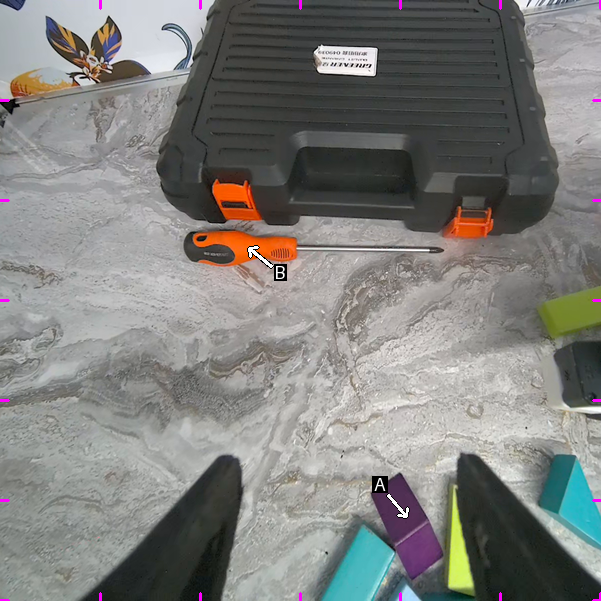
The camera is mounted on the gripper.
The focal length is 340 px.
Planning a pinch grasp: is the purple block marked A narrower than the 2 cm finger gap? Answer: no
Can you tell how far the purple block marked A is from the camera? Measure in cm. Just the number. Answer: 24.4
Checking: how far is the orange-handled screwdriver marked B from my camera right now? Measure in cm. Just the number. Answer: 33.1
